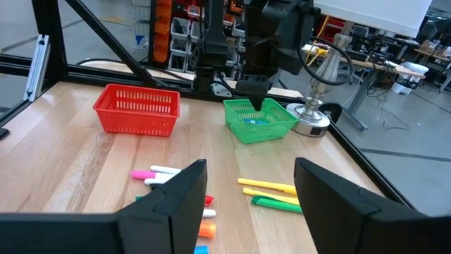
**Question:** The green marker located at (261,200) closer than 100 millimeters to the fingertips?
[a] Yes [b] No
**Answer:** [b] No

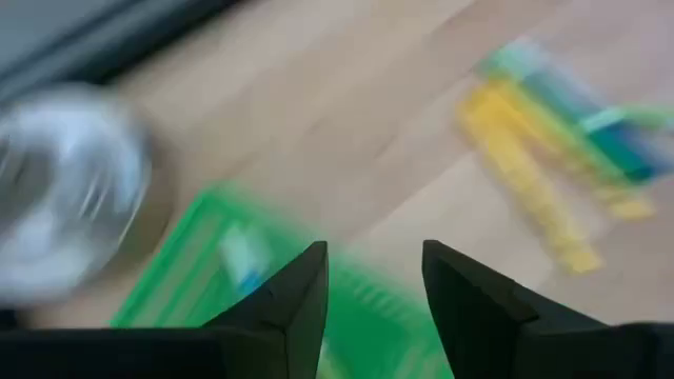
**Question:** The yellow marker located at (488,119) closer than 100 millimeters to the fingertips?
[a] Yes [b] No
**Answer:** [b] No

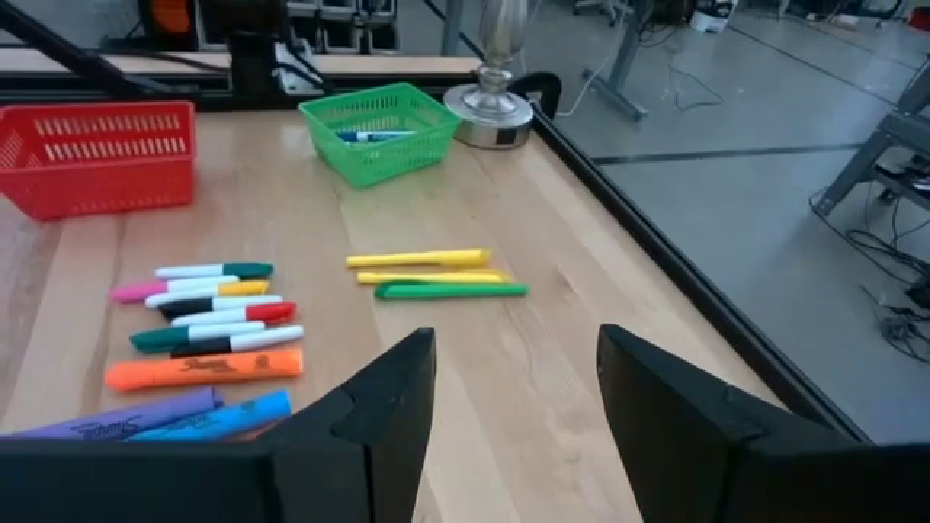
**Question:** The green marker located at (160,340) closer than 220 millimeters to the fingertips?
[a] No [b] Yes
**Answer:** [a] No

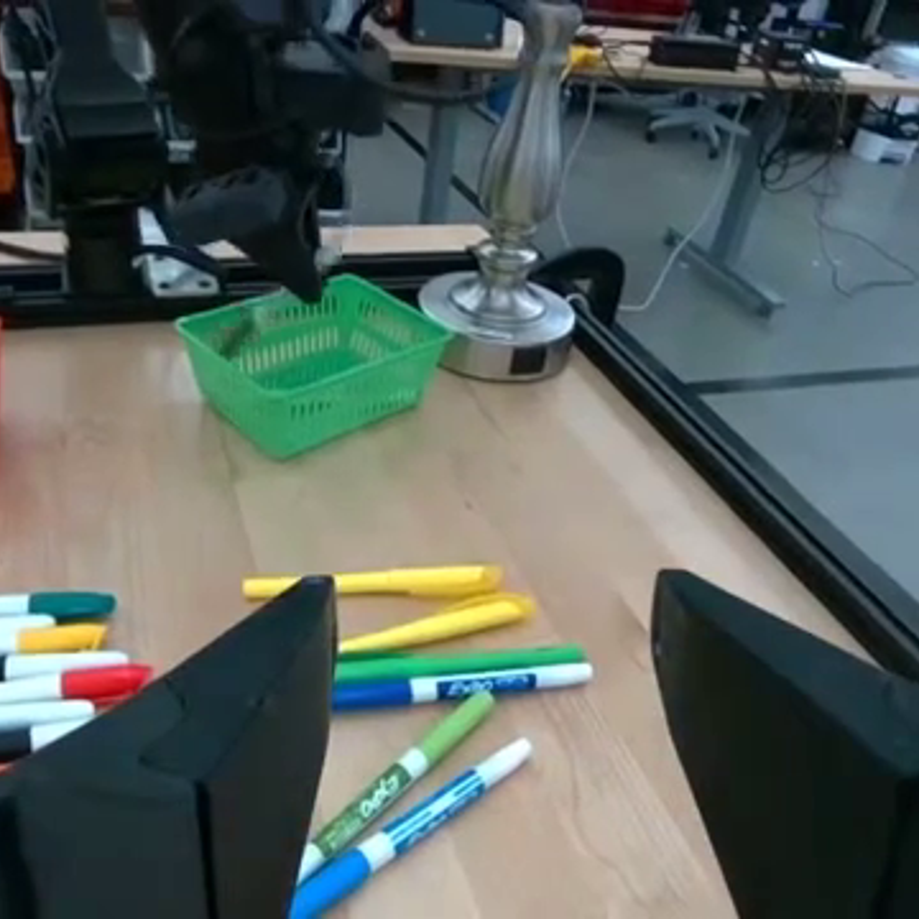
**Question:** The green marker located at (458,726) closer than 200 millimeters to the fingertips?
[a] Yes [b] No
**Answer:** [b] No

